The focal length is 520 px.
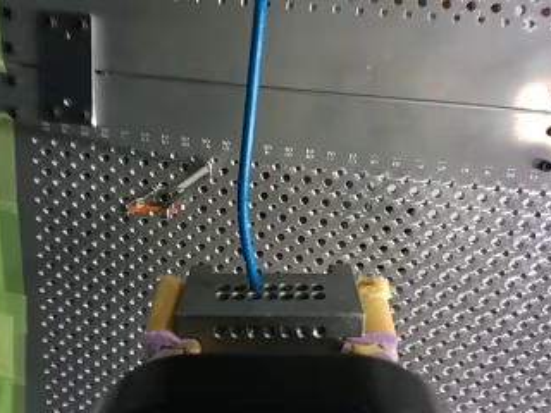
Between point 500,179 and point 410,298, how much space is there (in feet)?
0.456

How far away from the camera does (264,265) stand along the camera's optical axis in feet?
1.703

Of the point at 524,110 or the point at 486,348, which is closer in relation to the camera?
the point at 524,110

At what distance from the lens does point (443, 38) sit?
448mm

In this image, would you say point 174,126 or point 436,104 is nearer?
point 436,104

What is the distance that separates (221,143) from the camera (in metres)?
0.492

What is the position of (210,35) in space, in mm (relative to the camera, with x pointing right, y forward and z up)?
(-58, 468, 153)

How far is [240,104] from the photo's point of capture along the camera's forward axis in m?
0.481

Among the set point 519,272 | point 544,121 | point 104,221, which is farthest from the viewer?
point 104,221

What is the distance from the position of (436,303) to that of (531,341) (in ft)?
0.320

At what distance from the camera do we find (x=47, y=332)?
22.30 inches

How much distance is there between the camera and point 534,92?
1.481ft

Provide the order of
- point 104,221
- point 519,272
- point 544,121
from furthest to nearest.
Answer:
point 104,221
point 519,272
point 544,121

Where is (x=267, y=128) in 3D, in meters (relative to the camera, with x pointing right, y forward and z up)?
(-0.007, 0.484, 0.073)

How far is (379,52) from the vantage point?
0.457 m

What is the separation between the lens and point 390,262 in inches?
19.88

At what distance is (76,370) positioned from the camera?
575 millimetres

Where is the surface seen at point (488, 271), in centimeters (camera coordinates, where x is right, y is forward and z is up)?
(20.1, 49.5, -6.1)

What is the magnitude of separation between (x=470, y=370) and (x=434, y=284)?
0.101 metres

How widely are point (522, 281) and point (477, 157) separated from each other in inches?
5.03

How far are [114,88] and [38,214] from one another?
0.512 feet

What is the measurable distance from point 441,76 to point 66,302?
0.438 m

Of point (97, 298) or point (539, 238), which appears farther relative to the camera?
point (97, 298)
